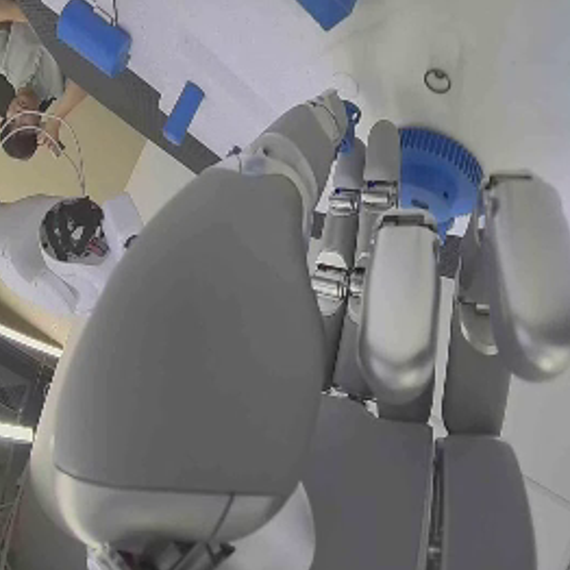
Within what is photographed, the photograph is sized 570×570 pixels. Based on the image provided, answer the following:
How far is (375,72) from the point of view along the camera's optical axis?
108 millimetres

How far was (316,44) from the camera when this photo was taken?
0.108 meters

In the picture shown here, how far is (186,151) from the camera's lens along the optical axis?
48.1cm

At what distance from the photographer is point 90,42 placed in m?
0.165

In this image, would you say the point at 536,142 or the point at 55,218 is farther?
the point at 55,218

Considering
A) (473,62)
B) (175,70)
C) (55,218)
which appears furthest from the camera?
(55,218)

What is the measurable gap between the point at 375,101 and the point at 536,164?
3.11 inches

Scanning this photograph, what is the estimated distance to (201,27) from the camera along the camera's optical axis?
0.134 metres

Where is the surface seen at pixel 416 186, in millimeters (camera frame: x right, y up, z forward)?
(66, 38, 135)

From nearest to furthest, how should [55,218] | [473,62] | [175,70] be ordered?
[473,62]
[175,70]
[55,218]

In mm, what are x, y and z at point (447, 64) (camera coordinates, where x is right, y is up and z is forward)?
(59, 61, 84)

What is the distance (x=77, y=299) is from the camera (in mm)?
271

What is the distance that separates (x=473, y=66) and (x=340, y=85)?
2.49 inches

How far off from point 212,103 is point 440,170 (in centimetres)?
16.3

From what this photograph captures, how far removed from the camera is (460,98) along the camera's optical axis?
95 mm

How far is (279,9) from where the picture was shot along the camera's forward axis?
0.098m

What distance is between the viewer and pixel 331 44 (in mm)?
104

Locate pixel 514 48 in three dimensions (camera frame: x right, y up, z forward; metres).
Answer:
(0.073, 0.055, 0.063)

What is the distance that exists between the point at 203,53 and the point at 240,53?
32 mm

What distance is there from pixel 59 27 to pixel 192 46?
0.127 metres

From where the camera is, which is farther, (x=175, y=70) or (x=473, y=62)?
(x=175, y=70)

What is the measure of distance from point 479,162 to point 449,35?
0.064 m

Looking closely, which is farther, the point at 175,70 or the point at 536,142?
the point at 175,70
